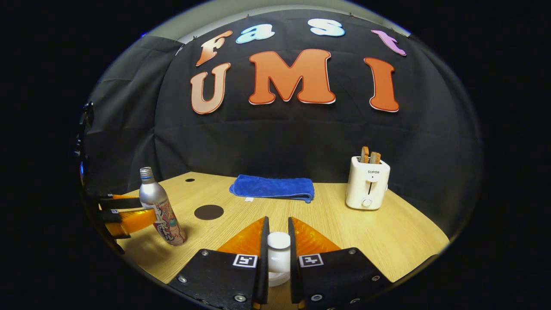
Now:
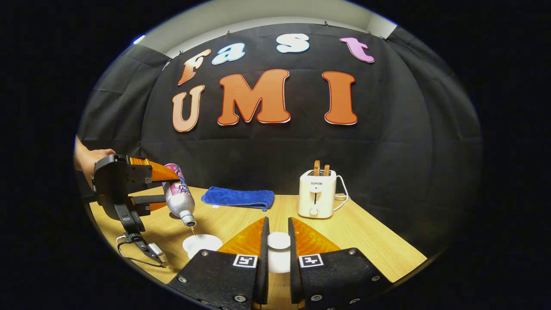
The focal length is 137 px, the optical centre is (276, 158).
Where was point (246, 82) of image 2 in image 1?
[283, 59]
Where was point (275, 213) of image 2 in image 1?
[320, 205]
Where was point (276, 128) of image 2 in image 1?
[318, 110]
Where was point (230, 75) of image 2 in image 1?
[261, 52]
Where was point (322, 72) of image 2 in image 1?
[363, 57]
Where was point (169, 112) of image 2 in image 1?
[187, 94]
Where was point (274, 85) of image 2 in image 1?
[316, 64]
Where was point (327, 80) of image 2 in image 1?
[370, 66]
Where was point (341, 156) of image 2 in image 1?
[382, 144]
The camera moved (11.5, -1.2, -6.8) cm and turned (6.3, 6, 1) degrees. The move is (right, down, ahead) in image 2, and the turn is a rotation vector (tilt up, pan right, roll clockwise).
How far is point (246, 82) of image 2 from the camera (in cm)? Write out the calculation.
Match in image 1: (283, 59)
Lens distortion: too large to triangulate
Depth ~ 56.2 cm
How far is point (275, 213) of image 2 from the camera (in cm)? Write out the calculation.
Match in image 1: (320, 205)
Lens distortion: too large to triangulate
Depth ~ 48.3 cm
